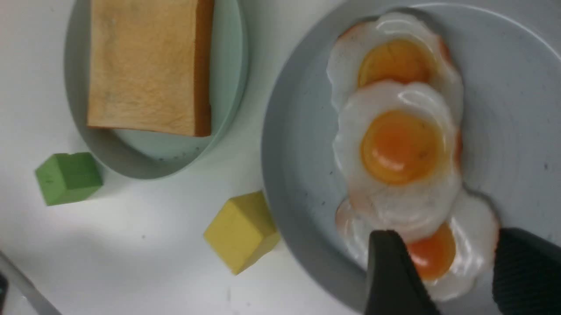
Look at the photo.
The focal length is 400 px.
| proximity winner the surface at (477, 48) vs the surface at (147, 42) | the surface at (477, 48) |
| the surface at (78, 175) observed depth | 0.343 m |
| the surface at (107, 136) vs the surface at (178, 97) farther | the surface at (107, 136) |
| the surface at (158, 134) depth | 0.320 m |
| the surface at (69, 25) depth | 0.338 m |
